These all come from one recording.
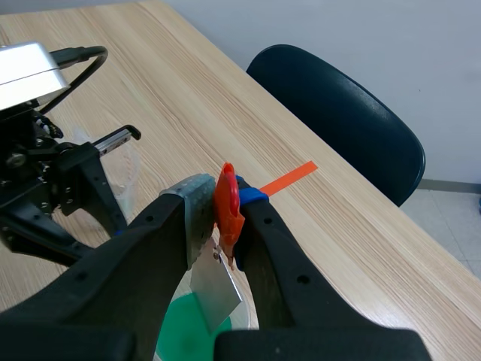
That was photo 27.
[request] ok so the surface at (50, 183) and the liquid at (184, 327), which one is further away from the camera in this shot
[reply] liquid at (184, 327)
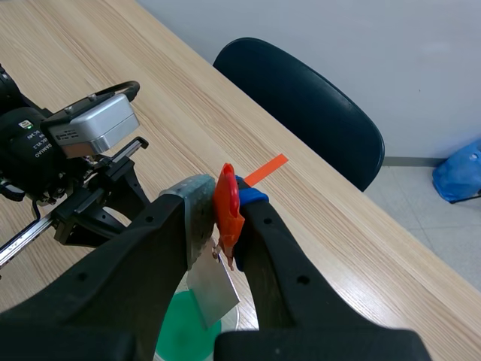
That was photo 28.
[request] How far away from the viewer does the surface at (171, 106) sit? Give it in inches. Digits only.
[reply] 22.2
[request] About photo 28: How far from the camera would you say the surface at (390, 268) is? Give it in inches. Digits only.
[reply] 18.5
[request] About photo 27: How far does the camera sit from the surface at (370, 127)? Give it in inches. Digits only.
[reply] 21.5
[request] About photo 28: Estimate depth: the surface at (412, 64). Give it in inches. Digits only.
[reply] 43.1
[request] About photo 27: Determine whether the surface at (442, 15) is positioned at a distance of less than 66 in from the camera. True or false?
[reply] true
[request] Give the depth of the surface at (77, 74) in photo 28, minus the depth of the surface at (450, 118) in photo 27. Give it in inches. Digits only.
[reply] -23.9
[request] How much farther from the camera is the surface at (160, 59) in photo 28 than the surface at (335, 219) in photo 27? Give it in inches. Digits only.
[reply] 7.0
